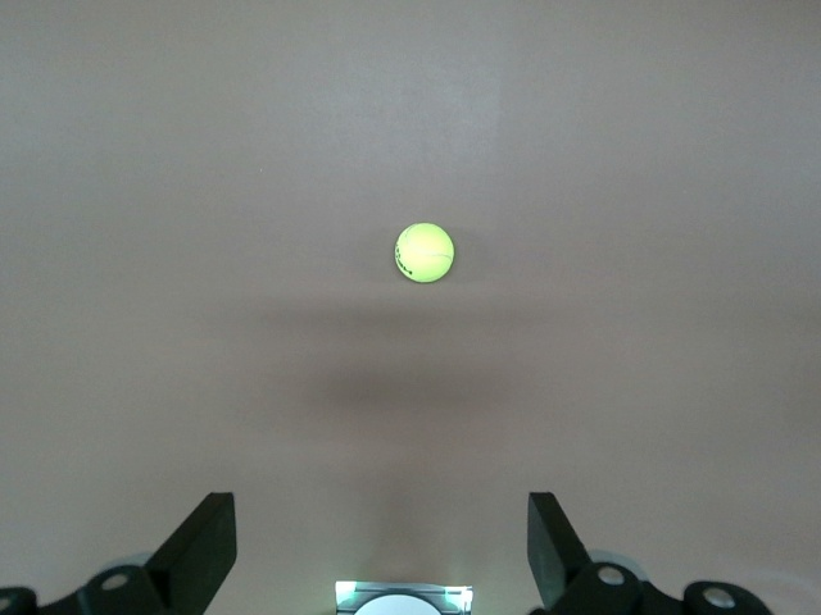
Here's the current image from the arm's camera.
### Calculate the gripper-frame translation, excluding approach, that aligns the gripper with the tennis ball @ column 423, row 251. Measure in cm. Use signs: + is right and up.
(2.0, 9.5)

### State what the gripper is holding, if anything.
Nothing

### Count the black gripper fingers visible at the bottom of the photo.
Two fingers

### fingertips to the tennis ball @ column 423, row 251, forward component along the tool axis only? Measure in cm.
37.5

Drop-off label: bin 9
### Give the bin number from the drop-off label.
Bin 9

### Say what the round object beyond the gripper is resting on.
The tennis ball is on a plain grey surface.

